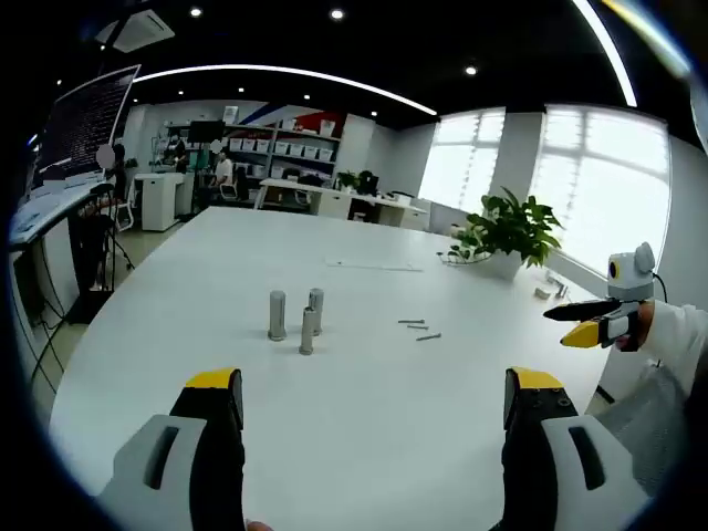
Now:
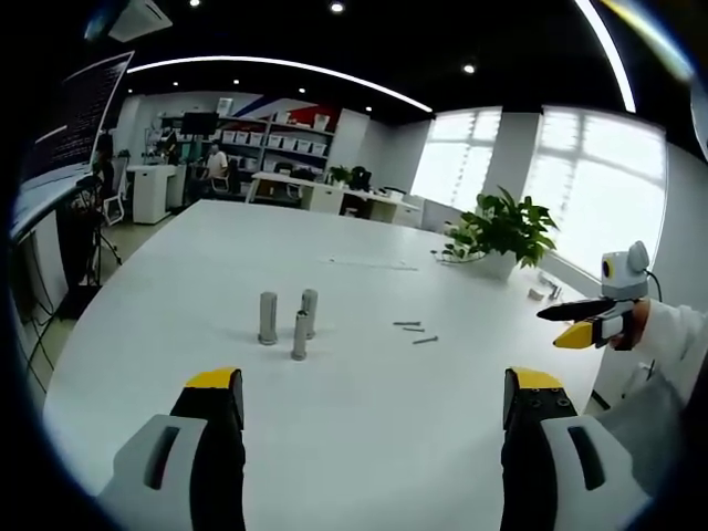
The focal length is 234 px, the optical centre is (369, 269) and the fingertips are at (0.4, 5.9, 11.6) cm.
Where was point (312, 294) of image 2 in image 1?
[318, 293]
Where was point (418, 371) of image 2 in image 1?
[422, 367]
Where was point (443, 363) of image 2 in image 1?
[447, 361]
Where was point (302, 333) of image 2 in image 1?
[309, 329]
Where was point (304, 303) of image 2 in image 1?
[311, 301]
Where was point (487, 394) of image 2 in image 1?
[490, 390]
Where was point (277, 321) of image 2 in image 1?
[285, 318]
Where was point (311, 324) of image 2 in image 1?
[318, 322]
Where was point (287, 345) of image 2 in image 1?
[295, 341]
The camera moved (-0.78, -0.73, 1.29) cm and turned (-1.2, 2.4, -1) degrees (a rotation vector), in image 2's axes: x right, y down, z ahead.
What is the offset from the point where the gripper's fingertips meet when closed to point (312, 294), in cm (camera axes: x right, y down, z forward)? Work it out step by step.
Same point in image 1: (318, 293)
Lens distortion: small
Corrected for the turn = (318, 293) rotated by (1.2, -2.4, 1) degrees = (307, 287)
Shift in y = 287 - 294 = -7 px, too small to triangulate
Depth by eye ≈ 27.4 cm
Right of the camera = (x - centre x) · depth / focal length = (312 - 369) · 27.4 / 234 = -6.7 cm
Down from the camera = (y - centre y) · depth / focal length = (294 - 269) · 27.4 / 234 = 2.9 cm
From the fingertips = (right, down, depth) - fingertips = (-6.7, 2.9, 27.4) - (0.4, 5.9, 11.6) = (-7.1, -3.0, 15.8) cm
Is that point where the fingertips would close? no
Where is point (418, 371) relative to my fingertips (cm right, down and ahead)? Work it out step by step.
Same point in image 1: (422, 367)
Lens distortion: small
Corrected for the turn = (422, 367) rotated by (1.2, -2.4, 1) degrees = (410, 361)
Shift in y = 361 - 371 = -10 px
Pixels from centre = 361 - 269 = 92 px
Depth = (focal length · move down - pixels from centre · move ahead) / shift = (234 · (-0.73) - 92 · 1.29) / (-10) = (-170.82 - 118.68) / (-10) = -289.5 / (-10) = 28.9 cm
Right of the camera ≈ 6.7 cm
Down from the camera ≈ 13.7 cm
From the fingertips = (right, down, depth) - fingertips = (6.7, 13.7, 28.9) - (0.4, 5.9, 11.6) = (6.3, 7.8, 17.3) cm
Is that point where the fingertips would close? no
